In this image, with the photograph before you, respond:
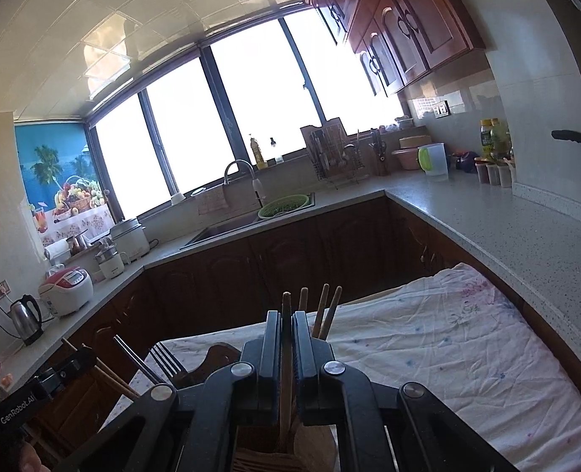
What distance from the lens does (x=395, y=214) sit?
1.088 meters

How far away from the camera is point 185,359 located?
0.489m

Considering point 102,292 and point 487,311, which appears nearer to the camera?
point 487,311

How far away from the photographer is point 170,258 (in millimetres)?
1368

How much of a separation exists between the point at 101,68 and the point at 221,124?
1149 millimetres

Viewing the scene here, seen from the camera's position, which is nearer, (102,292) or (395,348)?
(395,348)

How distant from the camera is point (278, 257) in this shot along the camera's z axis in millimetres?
1314

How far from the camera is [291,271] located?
52.50 inches

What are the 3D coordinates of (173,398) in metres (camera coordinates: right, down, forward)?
(-0.034, 0.047, 0.059)

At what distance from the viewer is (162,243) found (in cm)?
189.9

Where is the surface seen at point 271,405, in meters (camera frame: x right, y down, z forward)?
(-0.005, 0.050, 0.065)

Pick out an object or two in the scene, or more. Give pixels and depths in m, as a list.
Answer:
- L-shaped counter (487,223): 0.496 m
- rice cooker (67,286): 0.884 m

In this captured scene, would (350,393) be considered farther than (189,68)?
No

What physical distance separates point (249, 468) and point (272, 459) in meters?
0.062

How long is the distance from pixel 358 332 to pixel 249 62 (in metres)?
2.021

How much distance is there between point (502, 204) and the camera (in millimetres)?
560

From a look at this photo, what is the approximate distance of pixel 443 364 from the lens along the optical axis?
28.3cm

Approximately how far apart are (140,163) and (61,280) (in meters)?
1.396
